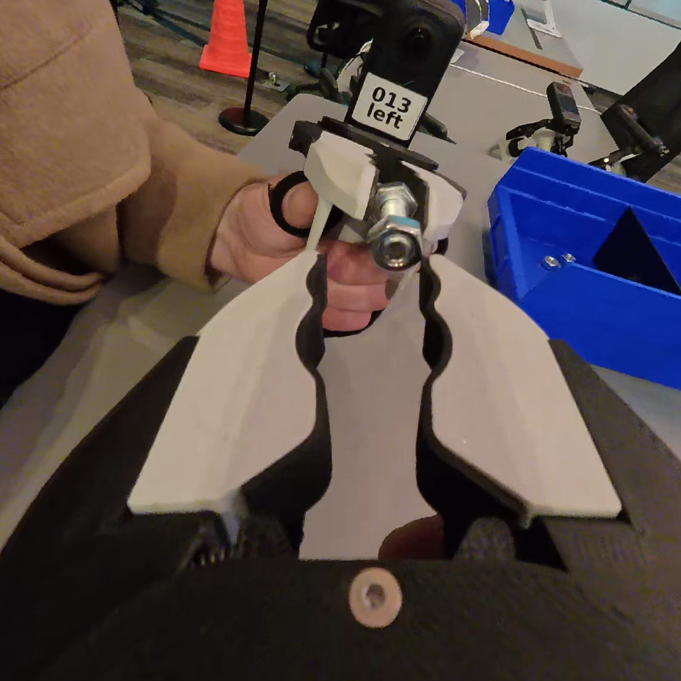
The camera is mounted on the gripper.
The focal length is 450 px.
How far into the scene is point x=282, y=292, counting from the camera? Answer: Approximately 10.9 cm.
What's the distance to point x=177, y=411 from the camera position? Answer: Approximately 8.2 cm.
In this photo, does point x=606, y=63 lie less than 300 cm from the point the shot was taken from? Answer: No.
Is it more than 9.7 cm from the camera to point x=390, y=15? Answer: Yes.
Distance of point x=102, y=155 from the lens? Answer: Approximately 23.7 cm.
